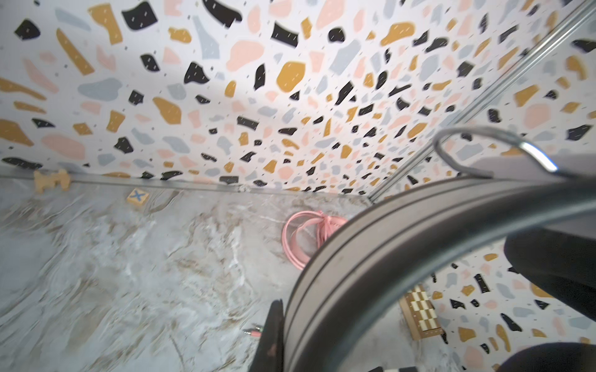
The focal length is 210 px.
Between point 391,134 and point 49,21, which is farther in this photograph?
point 391,134

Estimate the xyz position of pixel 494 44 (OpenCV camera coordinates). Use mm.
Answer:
(502, -356, 526)

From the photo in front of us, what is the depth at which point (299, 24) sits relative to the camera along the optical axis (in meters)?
0.369

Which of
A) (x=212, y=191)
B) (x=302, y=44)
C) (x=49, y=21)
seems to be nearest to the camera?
(x=49, y=21)

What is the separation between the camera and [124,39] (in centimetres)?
31.2

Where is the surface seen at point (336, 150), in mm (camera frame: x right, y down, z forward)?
(136, -136, 670)

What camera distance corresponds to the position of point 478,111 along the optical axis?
2.226ft

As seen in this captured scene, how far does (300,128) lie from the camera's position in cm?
55.6

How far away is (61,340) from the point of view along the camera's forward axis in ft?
1.020

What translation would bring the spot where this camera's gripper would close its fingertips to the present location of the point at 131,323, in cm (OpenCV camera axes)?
(-27.7, 15.3, 26.3)

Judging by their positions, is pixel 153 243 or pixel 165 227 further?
pixel 165 227

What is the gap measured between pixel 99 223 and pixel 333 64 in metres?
0.563

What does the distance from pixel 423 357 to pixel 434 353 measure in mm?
59

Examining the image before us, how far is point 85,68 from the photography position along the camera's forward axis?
324 mm

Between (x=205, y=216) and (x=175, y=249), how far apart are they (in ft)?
0.335

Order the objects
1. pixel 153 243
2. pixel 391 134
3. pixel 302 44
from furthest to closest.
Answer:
pixel 391 134
pixel 153 243
pixel 302 44

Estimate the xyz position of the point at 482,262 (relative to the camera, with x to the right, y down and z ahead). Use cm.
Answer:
(60.7, 20.1, 67.2)

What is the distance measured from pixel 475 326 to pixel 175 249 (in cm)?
92.3

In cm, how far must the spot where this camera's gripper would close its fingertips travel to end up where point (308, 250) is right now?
54.1

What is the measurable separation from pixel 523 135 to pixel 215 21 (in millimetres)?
839

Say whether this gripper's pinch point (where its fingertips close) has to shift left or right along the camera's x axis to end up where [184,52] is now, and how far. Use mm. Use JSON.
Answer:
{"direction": "left", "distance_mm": 182}

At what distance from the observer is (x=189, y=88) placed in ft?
1.294

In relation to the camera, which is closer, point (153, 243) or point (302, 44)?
point (302, 44)

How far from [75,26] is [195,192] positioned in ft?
1.114

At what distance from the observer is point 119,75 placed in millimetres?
345

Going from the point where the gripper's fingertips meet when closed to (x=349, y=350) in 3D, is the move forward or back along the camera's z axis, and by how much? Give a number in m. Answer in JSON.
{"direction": "back", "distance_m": 0.043}

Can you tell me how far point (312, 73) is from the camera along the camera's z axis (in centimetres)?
44.6
